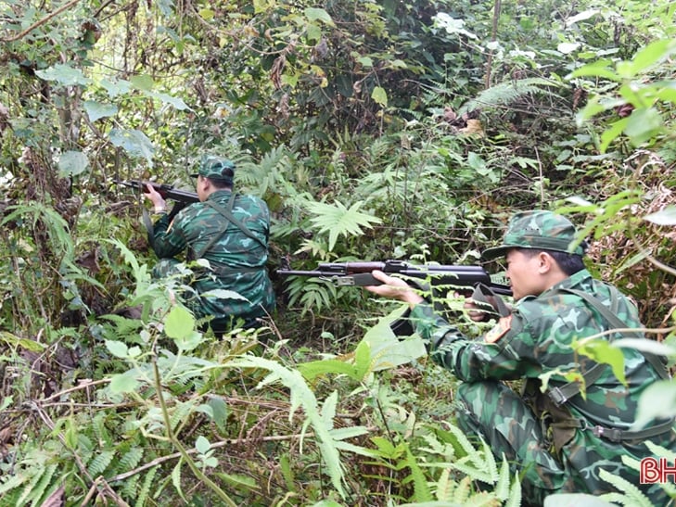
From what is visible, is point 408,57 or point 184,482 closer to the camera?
point 184,482

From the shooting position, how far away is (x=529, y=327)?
2622mm

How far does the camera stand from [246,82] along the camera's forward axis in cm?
732

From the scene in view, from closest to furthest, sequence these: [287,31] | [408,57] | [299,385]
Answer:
[299,385]
[287,31]
[408,57]

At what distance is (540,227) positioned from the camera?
279 centimetres

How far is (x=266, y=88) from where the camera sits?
718 centimetres

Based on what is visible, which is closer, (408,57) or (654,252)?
(654,252)

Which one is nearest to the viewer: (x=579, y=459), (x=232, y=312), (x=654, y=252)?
(x=579, y=459)

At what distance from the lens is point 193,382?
2842 millimetres

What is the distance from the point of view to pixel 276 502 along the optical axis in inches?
96.1

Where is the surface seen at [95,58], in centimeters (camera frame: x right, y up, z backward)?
(-144, 116, -351)

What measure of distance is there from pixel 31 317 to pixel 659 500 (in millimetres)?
3245

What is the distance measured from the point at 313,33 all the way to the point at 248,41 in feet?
2.91

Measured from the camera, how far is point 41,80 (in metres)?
3.24

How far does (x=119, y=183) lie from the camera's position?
13.3 feet

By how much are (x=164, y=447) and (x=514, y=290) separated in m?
1.83

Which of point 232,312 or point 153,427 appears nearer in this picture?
point 153,427

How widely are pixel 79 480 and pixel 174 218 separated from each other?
117 inches

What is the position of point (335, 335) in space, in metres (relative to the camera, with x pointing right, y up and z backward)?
(-0.02, -0.74, -5.31)

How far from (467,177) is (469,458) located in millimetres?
3951

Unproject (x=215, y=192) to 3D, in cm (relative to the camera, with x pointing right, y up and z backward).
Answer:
(-105, 53, -505)

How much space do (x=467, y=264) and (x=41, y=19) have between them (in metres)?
3.73

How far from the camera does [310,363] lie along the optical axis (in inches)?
97.3
